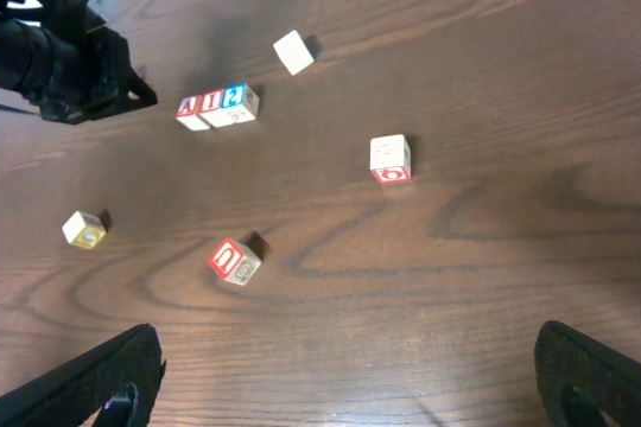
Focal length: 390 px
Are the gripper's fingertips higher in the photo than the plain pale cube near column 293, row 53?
no
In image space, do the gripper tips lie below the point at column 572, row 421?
no
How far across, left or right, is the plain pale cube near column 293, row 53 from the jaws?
5.7 cm to the left
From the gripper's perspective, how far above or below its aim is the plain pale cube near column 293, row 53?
5.4 cm up
